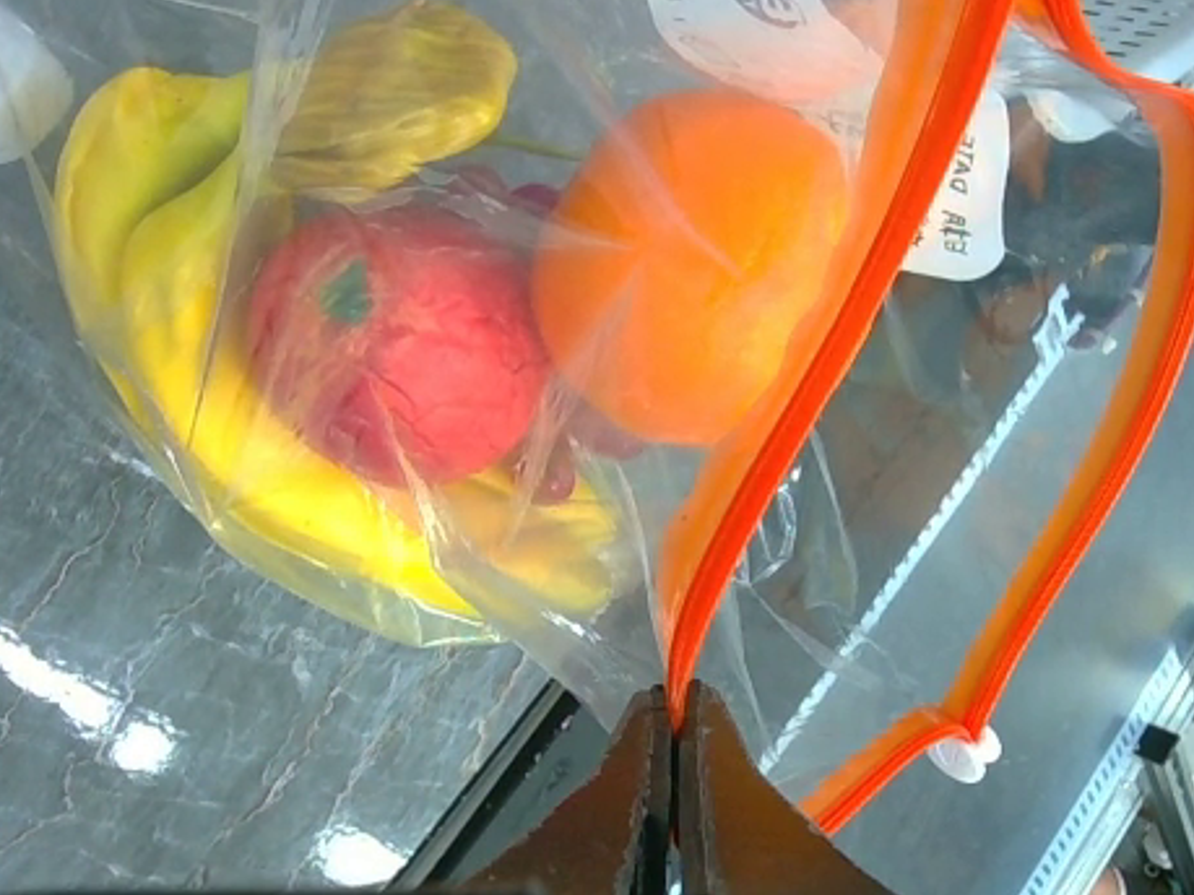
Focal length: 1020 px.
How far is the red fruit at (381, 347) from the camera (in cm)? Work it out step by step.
Actual size ≈ 6.1 cm
Edge pixels: (253, 360), (535, 333)
Size in pixels = sqrt((535 - 253)^2 + (360 - 333)^2) = 283 px
Distance = focal length * actual size / size in pixels = 1020 * 6.1 / 283 = 22.0 cm
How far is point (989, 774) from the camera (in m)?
0.661
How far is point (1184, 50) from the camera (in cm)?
49.5
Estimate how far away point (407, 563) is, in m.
0.240
